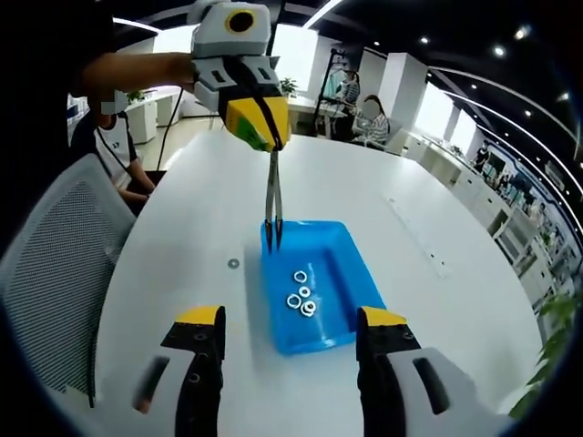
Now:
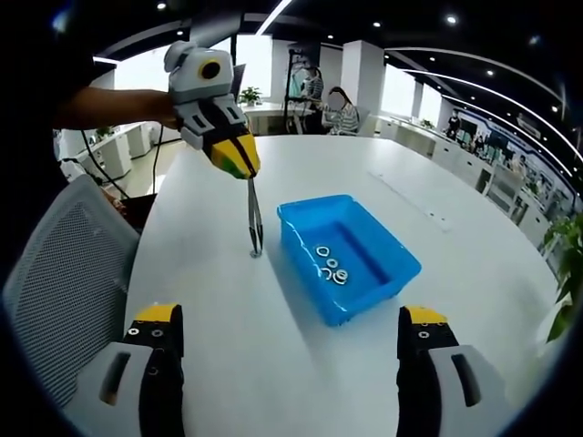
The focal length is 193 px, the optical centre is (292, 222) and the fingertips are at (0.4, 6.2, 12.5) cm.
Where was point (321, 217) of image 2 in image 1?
[309, 240]
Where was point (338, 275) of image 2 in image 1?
[306, 306]
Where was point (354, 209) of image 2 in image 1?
[345, 241]
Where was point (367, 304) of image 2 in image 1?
[326, 344]
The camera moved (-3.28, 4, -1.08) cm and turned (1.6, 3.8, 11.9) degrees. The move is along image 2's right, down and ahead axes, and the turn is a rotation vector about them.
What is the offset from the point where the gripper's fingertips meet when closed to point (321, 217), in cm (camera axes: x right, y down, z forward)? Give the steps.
Same point in image 1: (309, 240)
Lens distortion: small
With the camera's turn undone = (309, 240) rotated by (-1.6, -3.8, -11.9) degrees = (300, 243)
Parallax in y = 243 - 217 = 26 px
Pixels from centre = 243 - 222 = 21 px
Depth = (focal length * move down - pixels from centre * move ahead) / parallax = (193 * 4 - 21 * (-1.08)) / 26 = (772 - (-22.68)) / 26 = 794.68 / 26 = 30.6 cm
Right of the camera = (x - centre x) * depth / focal length = (321 - 292) * 30.6 / 193 = 4.6 cm
Down from the camera = (y - centre y) * depth / focal length = (217 - 222) * 30.6 / 193 = -0.8 cm
Offset = (right, down, depth) - fingertips = (4.6, -0.8, 30.6) - (0.4, 6.2, 12.5) = (4.2, -7.0, 18.1) cm
Between the fingers? no
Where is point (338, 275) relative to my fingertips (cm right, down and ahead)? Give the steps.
Same point in image 1: (306, 306)
Lens distortion: too large to triangulate
Depth: about 22.9 cm
Right of the camera: about 5.7 cm
Down from the camera: about 6.5 cm
Offset = (right, down, depth) - fingertips = (5.7, 6.5, 22.9) - (0.4, 6.2, 12.5) = (5.3, 0.3, 10.4) cm
Between the fingers? no
